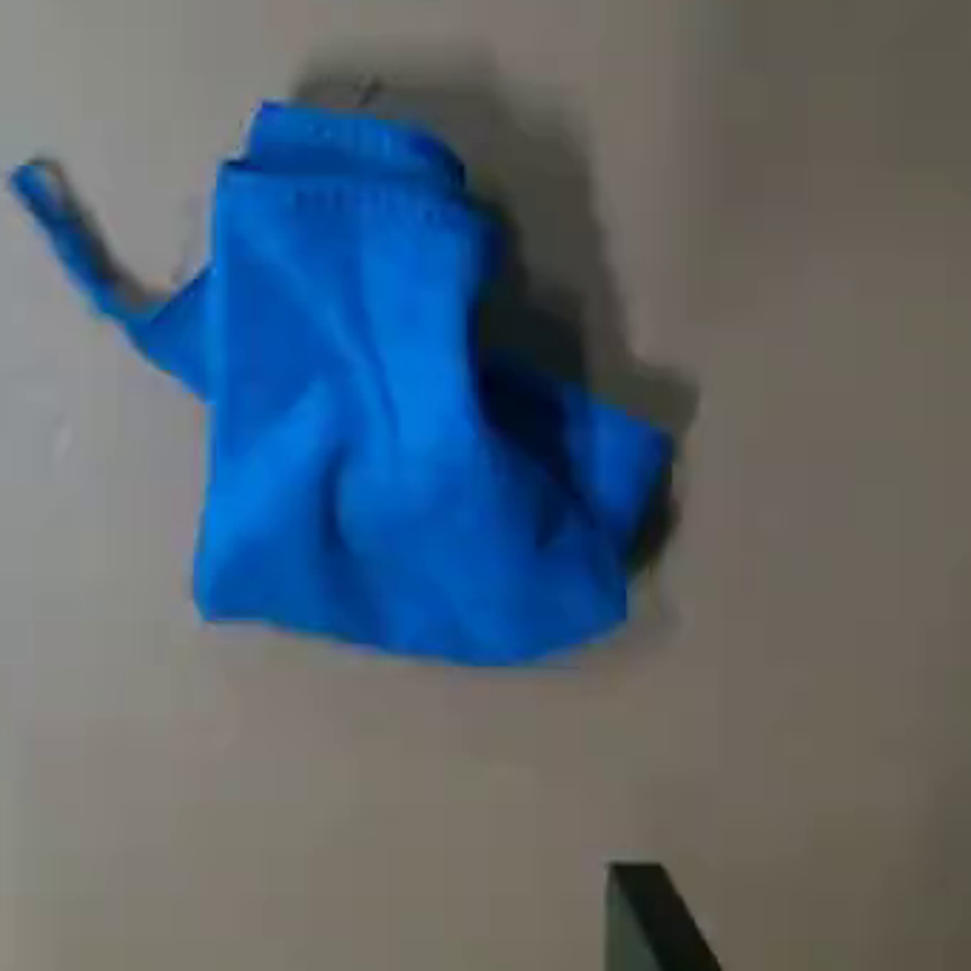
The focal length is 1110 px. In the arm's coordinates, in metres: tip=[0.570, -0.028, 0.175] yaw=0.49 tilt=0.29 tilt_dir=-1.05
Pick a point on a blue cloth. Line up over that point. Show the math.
Blue cloth: at (397, 442)
Spot straight below the gripper: (320, 492)
Offset right in the image ≈ 0.019 m
Offset up in the image ≈ 0.016 m
Image right, in the arm's axes = (cos(yaw), sin(yaw)) = (cos(0.49), sin(0.49)) = (0.882, 0.471)
Image up, in the arm's axes = (-sin(yaw), cos(yaw)) = (-0.471, 0.882)
Move = offset right * image right + offset up * image up = 0.019 * (0.882, 0.471) + 0.016 * (-0.471, 0.882) = (0.009, 0.023) m
Goal = tip + move = (0.570, -0.028) + (0.009, 0.023) = (0.579, -0.005) m
Length of the move = sqrt(0.009^2 + 0.023^2) = 0.025 m
Lined up to begin with (within 0.02 m)? 0.025 >= 0.02, so no
